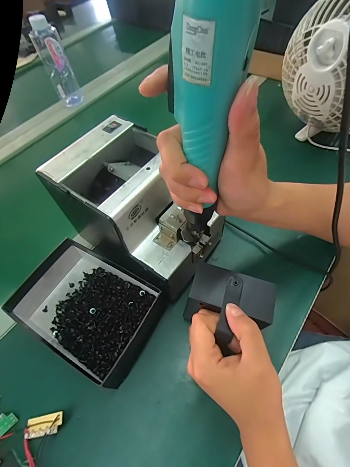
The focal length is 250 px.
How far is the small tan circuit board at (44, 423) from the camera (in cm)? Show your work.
Endpoints: (25, 430), (62, 420)
True size ≈ 4.0 cm
Apparent size = √((62 - 25)² + (430 - 420)²) = 38 px
Depth = focal length · true size / apparent size = 250 · 4.0 / 38 = 26.3 cm
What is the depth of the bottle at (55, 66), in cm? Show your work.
Endpoints: (33, 14), (77, 104)
True size ≈ 23.3 cm
Apparent size = √((77 - 33)² + (104 - 14)²) = 100 px
Depth = focal length · true size / apparent size = 250 · 23.3 / 100 = 58.2 cm
